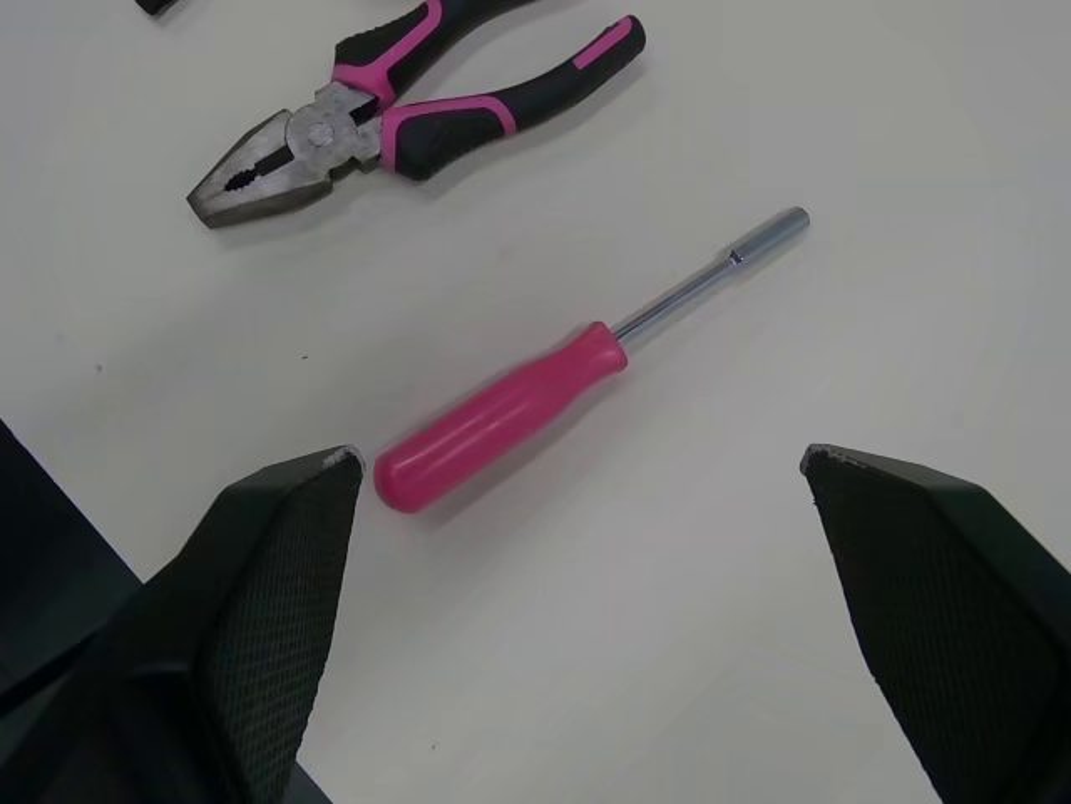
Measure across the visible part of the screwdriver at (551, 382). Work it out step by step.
Real size ≈ 17.1 cm
Opposite edges: (380, 496), (807, 213)
Size in pixels = sqrt((807 - 380)^2 + (496 - 213)^2) = 512 px
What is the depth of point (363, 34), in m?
0.198
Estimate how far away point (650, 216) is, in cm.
22.2
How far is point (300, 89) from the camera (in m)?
0.207
